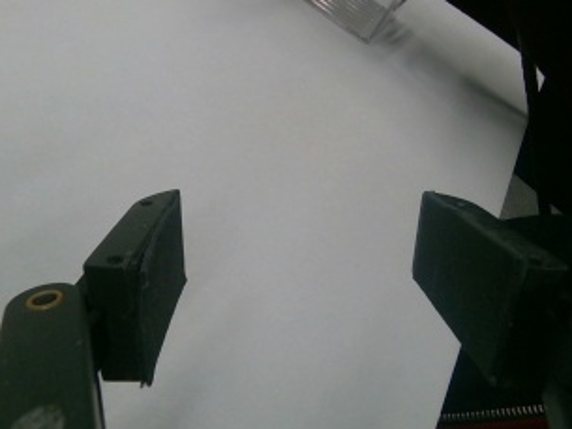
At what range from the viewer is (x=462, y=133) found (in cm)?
35.3

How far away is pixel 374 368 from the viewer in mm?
193

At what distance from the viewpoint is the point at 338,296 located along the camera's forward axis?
0.208 m

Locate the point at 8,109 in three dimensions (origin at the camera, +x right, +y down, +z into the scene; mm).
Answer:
(-135, -51, 189)

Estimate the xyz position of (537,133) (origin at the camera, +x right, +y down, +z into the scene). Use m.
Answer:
(0.251, -0.081, 0.424)

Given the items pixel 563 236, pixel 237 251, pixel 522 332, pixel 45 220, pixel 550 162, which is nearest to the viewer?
pixel 522 332

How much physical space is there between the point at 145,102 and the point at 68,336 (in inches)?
7.61

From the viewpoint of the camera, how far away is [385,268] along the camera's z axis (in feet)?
0.759

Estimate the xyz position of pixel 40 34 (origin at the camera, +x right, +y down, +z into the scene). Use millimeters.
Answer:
(-141, -104, 224)

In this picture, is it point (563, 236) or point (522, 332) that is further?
point (563, 236)

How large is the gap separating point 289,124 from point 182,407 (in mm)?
181

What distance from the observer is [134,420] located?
141 mm

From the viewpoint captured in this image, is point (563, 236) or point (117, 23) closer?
point (117, 23)

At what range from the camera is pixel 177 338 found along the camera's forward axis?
16.3cm

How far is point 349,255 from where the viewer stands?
0.226 metres

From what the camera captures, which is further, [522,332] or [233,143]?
[233,143]

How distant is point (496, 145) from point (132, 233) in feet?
1.190

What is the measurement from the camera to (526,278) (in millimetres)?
73

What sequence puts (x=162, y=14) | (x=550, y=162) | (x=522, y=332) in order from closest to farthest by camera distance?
(x=522, y=332) < (x=162, y=14) < (x=550, y=162)

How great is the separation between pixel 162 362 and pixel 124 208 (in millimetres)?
72

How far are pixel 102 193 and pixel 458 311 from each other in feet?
0.519

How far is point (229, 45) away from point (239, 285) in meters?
0.186

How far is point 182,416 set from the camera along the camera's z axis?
0.148m
